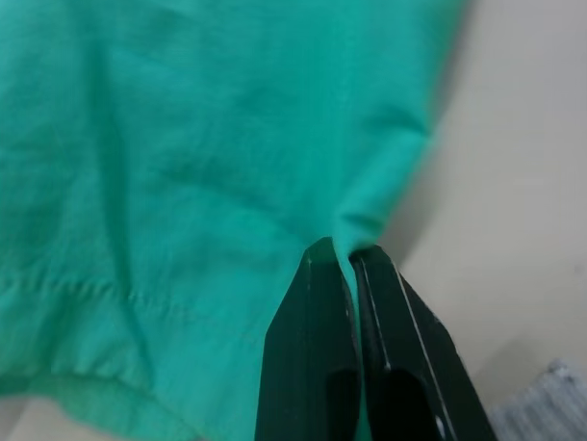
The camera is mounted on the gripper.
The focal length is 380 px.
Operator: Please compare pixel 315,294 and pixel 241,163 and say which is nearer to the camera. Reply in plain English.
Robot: It's pixel 315,294.
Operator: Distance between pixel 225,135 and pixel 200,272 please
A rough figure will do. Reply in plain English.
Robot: roughly 4 cm
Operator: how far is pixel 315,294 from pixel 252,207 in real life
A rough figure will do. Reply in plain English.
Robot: About 4 cm, straight-line.
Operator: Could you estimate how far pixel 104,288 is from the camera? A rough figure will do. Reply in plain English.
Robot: 10 cm or so.
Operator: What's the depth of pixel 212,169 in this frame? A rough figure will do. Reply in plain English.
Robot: The camera is 10 cm from pixel 212,169.
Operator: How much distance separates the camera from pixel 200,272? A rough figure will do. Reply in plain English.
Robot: Roughly 10 cm from the viewpoint.
